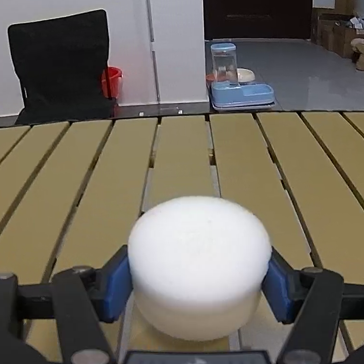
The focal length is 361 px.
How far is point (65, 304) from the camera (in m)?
0.076
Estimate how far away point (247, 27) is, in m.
3.666
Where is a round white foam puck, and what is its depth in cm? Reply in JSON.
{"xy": [199, 267], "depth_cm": 11.0}
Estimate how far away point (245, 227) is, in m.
0.122
